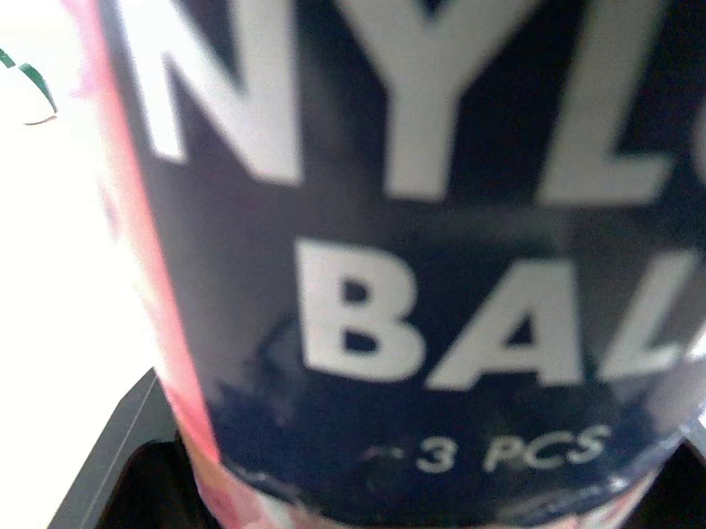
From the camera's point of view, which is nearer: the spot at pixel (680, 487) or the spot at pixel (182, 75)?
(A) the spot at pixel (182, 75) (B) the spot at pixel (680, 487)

A

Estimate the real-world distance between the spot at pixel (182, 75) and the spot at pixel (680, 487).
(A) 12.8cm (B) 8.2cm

B

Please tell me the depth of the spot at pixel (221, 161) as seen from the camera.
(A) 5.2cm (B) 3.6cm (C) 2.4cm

B

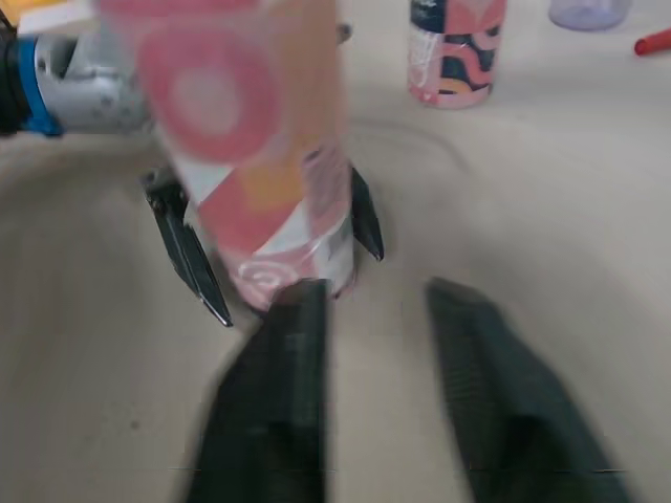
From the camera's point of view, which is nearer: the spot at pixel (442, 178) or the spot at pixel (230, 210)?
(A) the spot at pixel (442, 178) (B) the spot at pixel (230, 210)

B

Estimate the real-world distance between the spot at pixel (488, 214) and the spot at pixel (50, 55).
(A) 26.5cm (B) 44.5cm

A

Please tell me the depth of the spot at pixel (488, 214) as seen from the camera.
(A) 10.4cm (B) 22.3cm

B

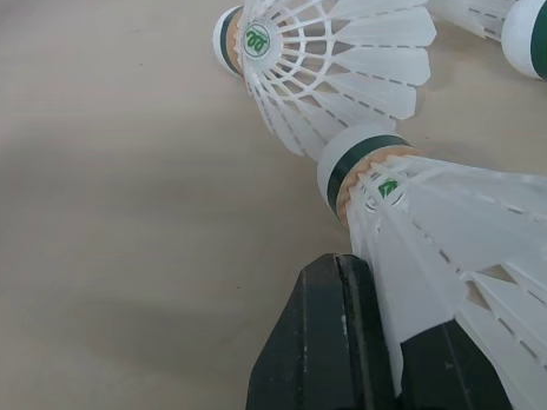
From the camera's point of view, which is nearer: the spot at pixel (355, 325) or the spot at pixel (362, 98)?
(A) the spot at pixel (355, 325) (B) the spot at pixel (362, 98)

A

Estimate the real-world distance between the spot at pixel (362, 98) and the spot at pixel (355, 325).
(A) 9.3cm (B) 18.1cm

A

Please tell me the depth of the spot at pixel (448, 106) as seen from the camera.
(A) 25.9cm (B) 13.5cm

B

